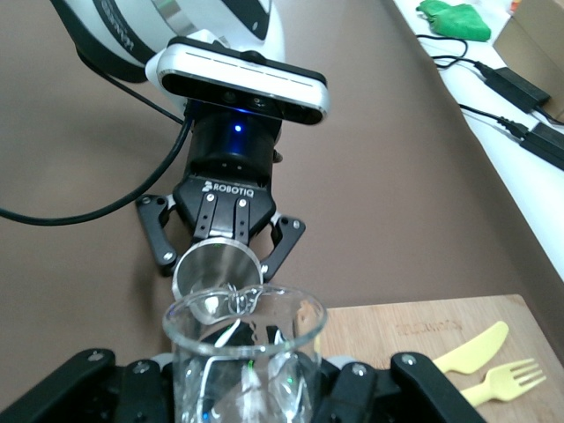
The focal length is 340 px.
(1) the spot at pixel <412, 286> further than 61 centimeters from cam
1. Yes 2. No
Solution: 2
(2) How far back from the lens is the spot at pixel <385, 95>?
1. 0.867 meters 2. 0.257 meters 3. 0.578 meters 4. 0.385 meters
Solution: 3
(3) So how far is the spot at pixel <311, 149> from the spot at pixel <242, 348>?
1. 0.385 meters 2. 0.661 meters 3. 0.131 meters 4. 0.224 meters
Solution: 1
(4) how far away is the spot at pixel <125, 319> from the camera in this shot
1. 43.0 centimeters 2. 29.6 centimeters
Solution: 2
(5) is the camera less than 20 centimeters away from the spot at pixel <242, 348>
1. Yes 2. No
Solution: 1
